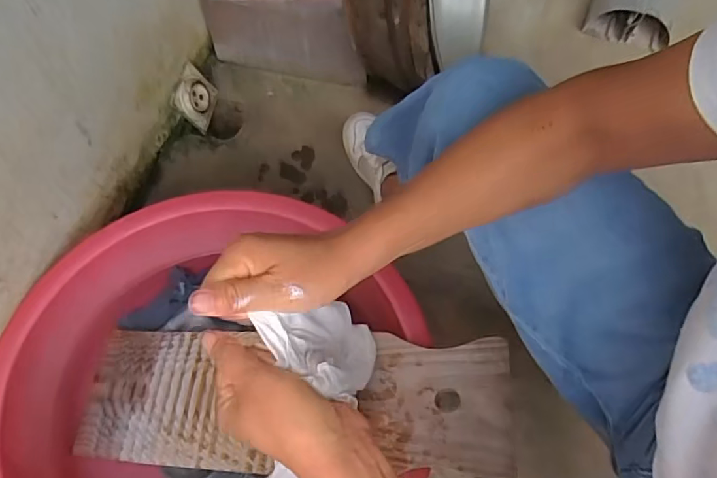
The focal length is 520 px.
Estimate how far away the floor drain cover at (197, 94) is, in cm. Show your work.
Edge pixels: (187, 61), (205, 134)
True span ≈ 14.2 cm
Apparent span = √((205 - 187)² + (134 - 61)²) = 75 px
Depth = focal length × true span / apparent span = 520 × 14.2 / 75 = 98.5 cm
